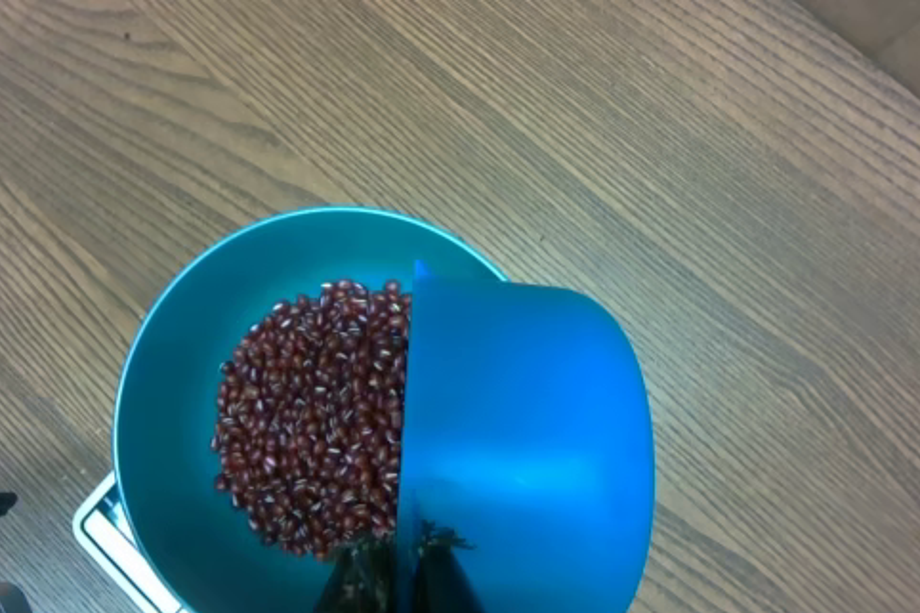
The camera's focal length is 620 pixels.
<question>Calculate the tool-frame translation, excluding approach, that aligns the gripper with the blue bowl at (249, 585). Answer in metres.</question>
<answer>0.068 metres left; 0.124 metres down</answer>
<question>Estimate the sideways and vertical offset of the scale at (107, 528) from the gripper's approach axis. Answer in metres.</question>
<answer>0.156 metres left; 0.143 metres down</answer>
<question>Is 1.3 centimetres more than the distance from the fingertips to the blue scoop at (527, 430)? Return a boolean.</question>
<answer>false</answer>
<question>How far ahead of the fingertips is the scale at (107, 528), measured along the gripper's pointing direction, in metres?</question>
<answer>0.170 metres</answer>
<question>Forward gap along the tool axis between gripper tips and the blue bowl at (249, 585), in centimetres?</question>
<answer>11.6 centimetres</answer>
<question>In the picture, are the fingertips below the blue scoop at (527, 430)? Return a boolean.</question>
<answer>true</answer>
